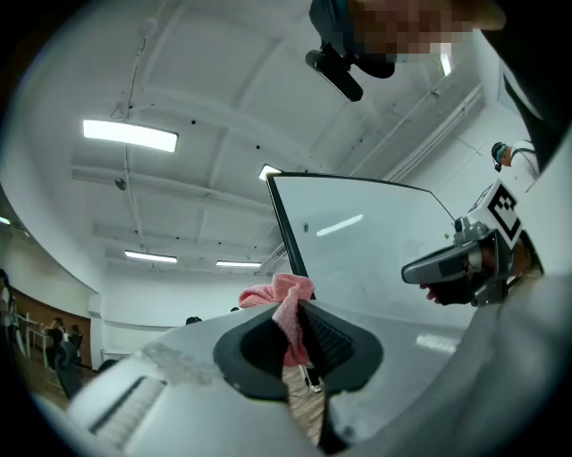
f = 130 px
Between the spot at pixel (311,155) and the spot at pixel (269,244), the object deeper in the scene is the spot at pixel (269,244).
distance from the spot at pixel (269,244) to the spot at pixel (316,161) is roughly 8.0 ft
The distance between the camera and the spot at pixel (307,163) comes out to 8.2 ft.
